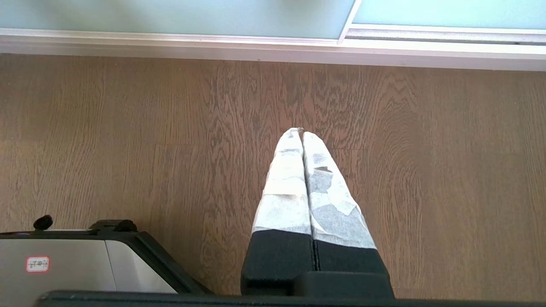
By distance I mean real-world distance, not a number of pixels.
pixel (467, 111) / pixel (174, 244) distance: 80cm
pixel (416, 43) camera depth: 63cm
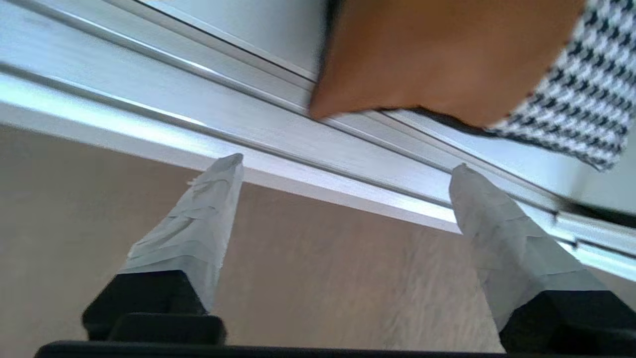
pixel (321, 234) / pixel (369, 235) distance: 8cm
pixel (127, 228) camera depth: 32cm
